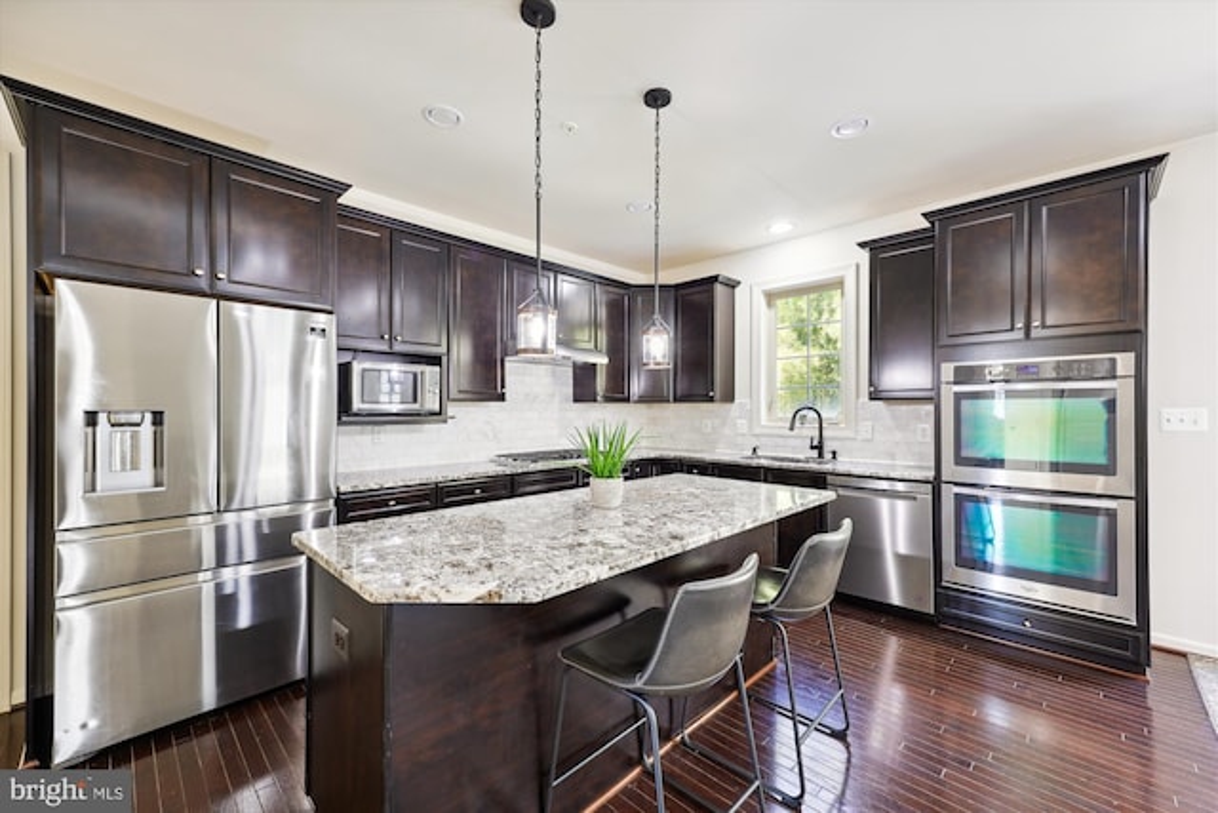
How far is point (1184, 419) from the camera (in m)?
2.89
